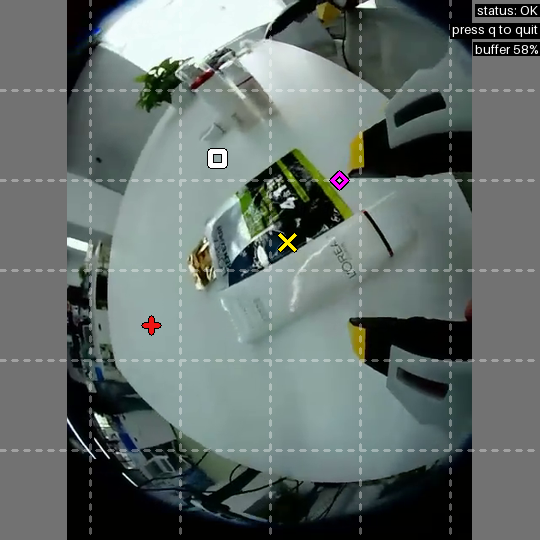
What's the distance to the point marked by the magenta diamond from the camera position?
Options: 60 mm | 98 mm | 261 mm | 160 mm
160 mm
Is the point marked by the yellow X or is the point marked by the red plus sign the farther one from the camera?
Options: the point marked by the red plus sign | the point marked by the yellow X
the point marked by the red plus sign
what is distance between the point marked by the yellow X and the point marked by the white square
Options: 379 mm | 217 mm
217 mm
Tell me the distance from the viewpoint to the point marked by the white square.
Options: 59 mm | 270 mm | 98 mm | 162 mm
270 mm
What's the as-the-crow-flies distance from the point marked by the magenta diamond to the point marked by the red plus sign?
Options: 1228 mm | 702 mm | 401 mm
401 mm
